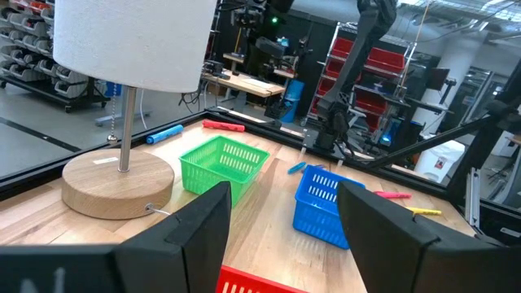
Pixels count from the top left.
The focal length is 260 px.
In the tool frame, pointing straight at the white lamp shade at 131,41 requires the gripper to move up.
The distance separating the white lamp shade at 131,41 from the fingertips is 9.5 inches.
